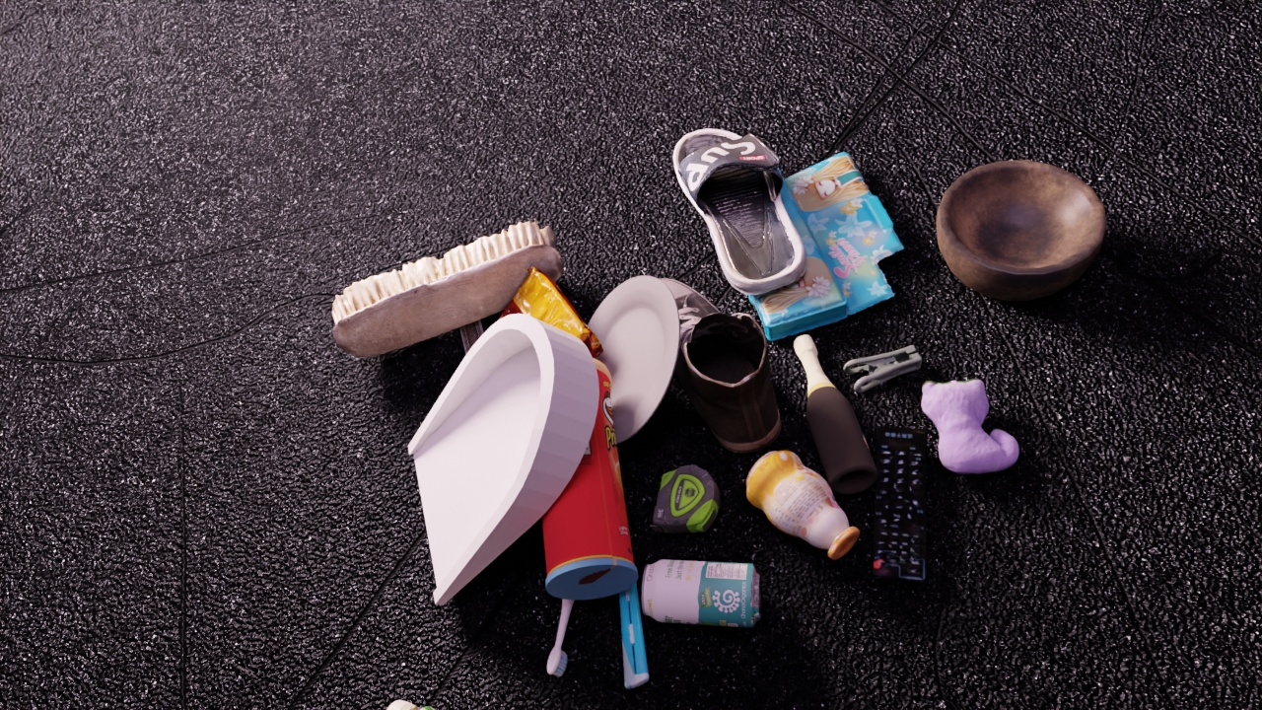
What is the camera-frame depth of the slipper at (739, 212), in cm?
101.9
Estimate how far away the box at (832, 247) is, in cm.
102.5
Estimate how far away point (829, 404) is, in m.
0.872
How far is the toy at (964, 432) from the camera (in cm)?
86.0
